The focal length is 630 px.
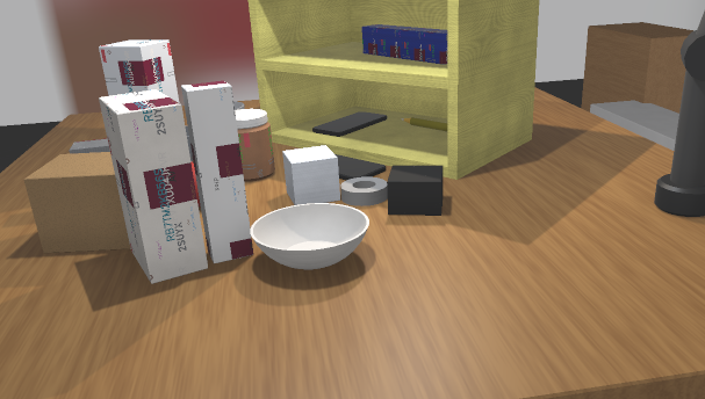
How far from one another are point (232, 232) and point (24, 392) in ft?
0.857

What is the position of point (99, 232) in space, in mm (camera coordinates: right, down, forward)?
(-296, 39, 748)

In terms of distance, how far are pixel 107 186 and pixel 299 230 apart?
22.2 cm

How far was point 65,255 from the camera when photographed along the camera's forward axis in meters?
0.749

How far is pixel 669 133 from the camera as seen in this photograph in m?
2.623

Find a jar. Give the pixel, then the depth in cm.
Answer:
(254,144), 94.0 cm

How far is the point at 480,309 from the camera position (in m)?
0.584

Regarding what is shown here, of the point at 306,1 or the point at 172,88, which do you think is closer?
the point at 172,88

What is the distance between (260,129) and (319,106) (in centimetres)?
32.4

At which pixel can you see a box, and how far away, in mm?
[218,169], 674 mm

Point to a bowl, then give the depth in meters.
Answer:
(310, 234), 0.742 meters

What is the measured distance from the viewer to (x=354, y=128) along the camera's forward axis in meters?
1.134

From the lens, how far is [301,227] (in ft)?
2.442

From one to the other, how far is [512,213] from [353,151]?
1.089 ft

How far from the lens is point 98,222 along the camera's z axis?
74.4 centimetres

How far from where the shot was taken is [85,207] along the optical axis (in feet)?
2.417

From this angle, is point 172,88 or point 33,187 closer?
point 33,187

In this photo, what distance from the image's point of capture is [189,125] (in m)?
0.664

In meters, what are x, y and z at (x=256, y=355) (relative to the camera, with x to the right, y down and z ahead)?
(-0.082, 0.133, 0.536)
